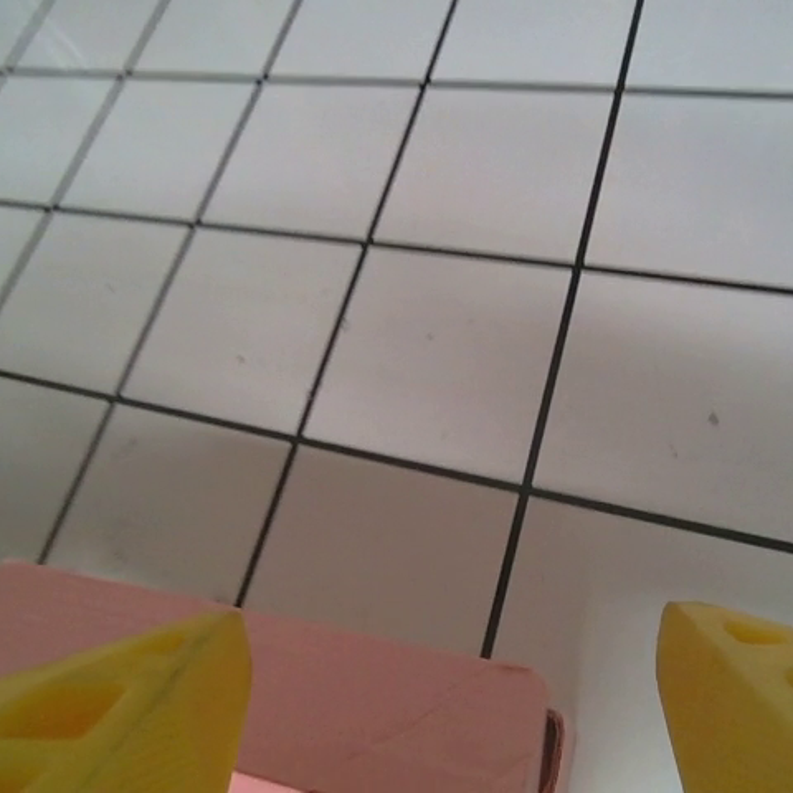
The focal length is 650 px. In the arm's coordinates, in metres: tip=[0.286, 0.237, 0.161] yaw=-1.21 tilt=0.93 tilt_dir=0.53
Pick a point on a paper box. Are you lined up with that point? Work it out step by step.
Paper box: at (23, 620)
Spot straight below the gripper: (545, 684)
Gap right in the image ≈ -0.120 m
Gap up in the image ≈ 0.013 m
Image right, in the arm's axes = (cos(yaw), sin(yaw)) = (cos(-1.21), sin(-1.21)) = (0.353, -0.936)
Image up, in the arm's axes = (-sin(yaw), cos(yaw)) = (0.936, 0.353)
Move = gap right * image right + gap up * image up = -0.120 * (0.353, -0.936) + 0.013 * (0.936, 0.353) = (-0.030, 0.117) m
New position = tip + move = (0.286, 0.237) + (-0.030, 0.117) = (0.256, 0.354) m
Distance to move = sqrt((-0.030)^2 + 0.117^2) = 0.121 m
Lined up (within 0.02 m)? 0.121 >= 0.02, so no
